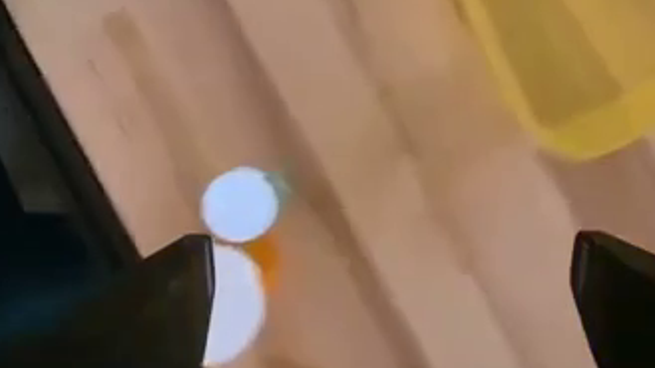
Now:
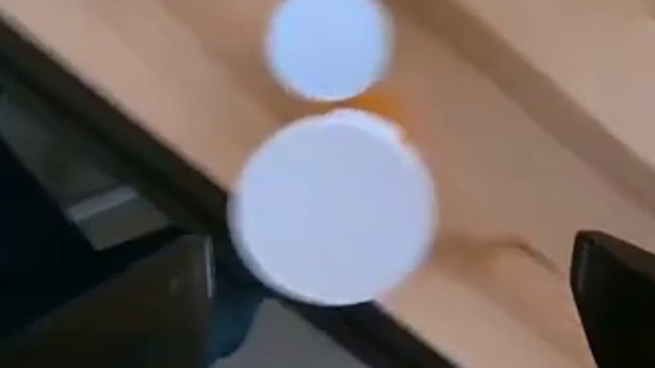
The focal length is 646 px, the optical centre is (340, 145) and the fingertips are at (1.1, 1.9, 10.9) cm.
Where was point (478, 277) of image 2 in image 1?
out of view
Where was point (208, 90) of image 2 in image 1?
[165, 203]
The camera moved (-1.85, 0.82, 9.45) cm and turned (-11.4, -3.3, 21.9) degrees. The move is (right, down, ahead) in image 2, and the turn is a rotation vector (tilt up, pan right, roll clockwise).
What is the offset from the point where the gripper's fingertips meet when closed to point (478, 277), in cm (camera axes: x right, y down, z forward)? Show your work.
Same point in image 1: out of view, so can't triangulate
Estimated depth ≈ 20.8 cm
Right of the camera = (x − centre x) × depth / focal length = (478 − 340) × 20.8 / 646 = 4.4 cm
Down from the camera = (y − centre y) × depth / focal length = (277 − 145) × 20.8 / 646 = 4.3 cm
From the fingertips = (right, down, depth) − fingertips = (4.4, 4.3, 20.8) − (1.1, 1.9, 10.9) = (3.3, 2.4, 9.9) cm
Would closing now pinch that exact spot? no
